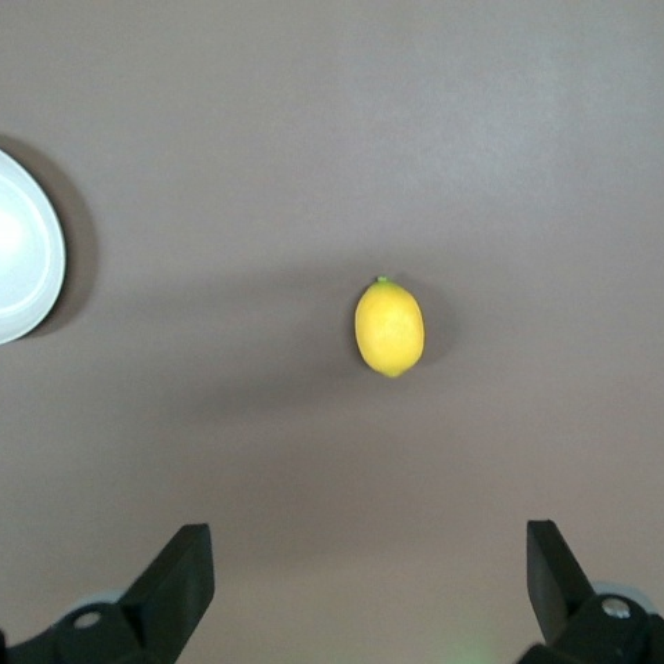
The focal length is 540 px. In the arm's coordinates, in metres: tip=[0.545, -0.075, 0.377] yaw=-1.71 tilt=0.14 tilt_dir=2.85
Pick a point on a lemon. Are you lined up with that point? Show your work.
Lemon: pixel (390, 328)
Going straight down, the gripper lands at: (397, 312)
Gap right in the picture ≈ -0.006 m
Gap up in the picture ≈ -0.014 m
Picture right, in the arm's axes = (cos(yaw), sin(yaw)) = (cos(-1.71), sin(-1.71)) = (-0.139, -0.990)
Picture up, in the arm's axes = (-sin(yaw), cos(yaw)) = (0.990, -0.139)
Move = gap right × picture right + gap up × picture up = -0.006 × (-0.139, -0.990) + (-0.014) × (0.990, -0.139) = (-0.013, 0.008) m
New position = tip + move = (0.545, -0.075) + (-0.013, 0.008) = (0.532, -0.067) m
Distance to move = √((-0.013)² + 0.008²) = 0.015 m
Lined up (within 0.02 m)? 0.015 < 0.02, so yes
